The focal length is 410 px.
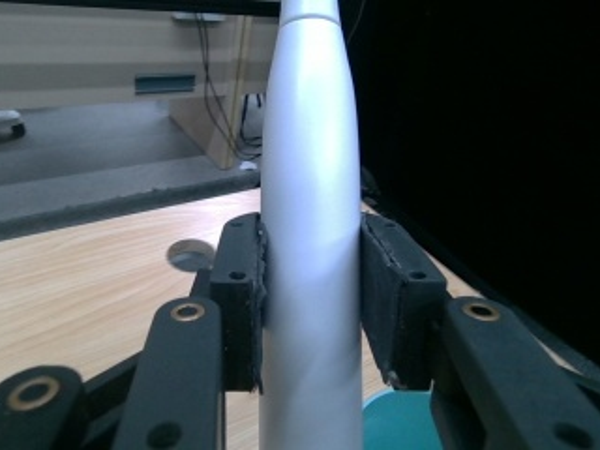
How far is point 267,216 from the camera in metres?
0.100

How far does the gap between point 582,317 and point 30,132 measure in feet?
5.903

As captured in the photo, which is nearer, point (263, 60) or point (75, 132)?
point (263, 60)

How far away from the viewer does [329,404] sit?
92 mm

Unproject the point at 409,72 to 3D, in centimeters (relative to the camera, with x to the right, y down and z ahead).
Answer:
(25.7, -36.1, 98.3)

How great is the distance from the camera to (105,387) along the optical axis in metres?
0.064

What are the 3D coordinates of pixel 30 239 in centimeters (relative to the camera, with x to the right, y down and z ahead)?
(-25.1, 1.3, 35.9)

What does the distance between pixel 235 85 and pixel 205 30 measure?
210 millimetres

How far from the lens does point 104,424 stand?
0.061 meters

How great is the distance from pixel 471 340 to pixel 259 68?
1460 mm

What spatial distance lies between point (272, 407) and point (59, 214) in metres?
1.311

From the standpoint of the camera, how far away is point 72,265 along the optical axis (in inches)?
13.64

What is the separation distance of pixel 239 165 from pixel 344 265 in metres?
1.562

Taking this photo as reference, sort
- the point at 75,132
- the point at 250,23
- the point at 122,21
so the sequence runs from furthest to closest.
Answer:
1. the point at 75,132
2. the point at 250,23
3. the point at 122,21

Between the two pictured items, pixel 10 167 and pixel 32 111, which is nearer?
pixel 10 167

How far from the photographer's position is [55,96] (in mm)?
1090

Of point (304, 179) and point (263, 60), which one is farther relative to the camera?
point (263, 60)

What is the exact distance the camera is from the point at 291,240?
0.311ft

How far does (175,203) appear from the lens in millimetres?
1355

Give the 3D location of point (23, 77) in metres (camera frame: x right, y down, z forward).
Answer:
(-0.736, -0.393, 1.020)

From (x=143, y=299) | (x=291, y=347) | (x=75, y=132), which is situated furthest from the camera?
(x=75, y=132)

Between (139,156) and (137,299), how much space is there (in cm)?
132.9

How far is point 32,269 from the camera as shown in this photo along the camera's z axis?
0.334 metres
